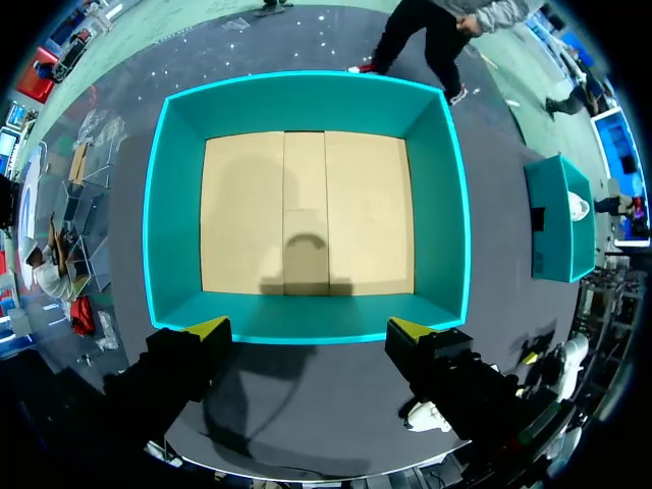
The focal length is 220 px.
Input: Distance of the spot at (303, 281) from the lens?
Output: The camera is 325 mm from the spot at (303, 281).
Input: How far do you reckon the spot at (243, 176) is from the spot at (303, 281)?
Output: Just about 191 mm.
Input: Of the two, the spot at (182, 117) and the spot at (243, 176), which one is farther back?
Output: The spot at (243, 176), by depth.
Input: How distant is the spot at (250, 371) from the spot at (315, 423)?
Output: Close to 185 mm.
Input: If I'm looking through this camera, how far away is the spot at (314, 413)?
Output: 335 mm or so.
Input: For this image, is the spot at (250, 371) less than 220 mm away from the camera?
Output: No
